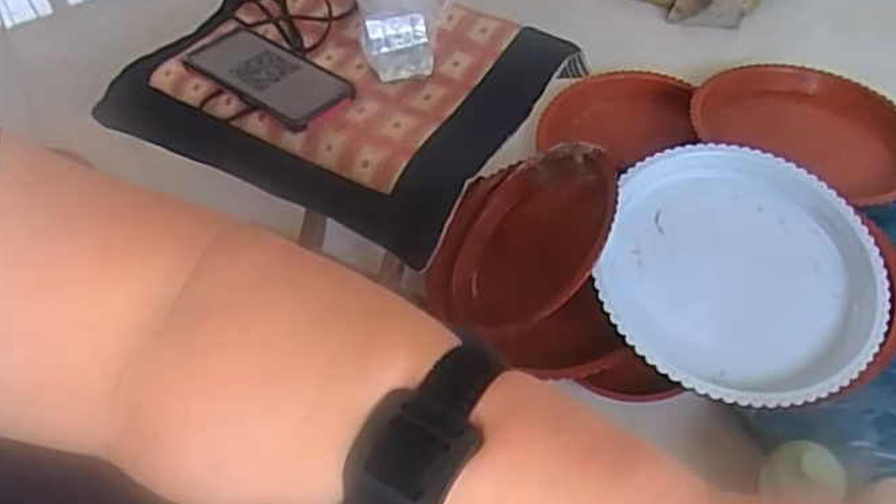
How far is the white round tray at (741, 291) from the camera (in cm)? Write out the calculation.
Edges: (593, 279), (889, 281)
Physical size ≈ 30.6 cm
Apparent size = sqrt((889 - 593)^2 + (281 - 279)^2) = 296 px
Focal length ≈ 750 px
Distance from the camera = focal length * physical size / apparent size = 750 * 30.6 / 296 = 77.5 cm
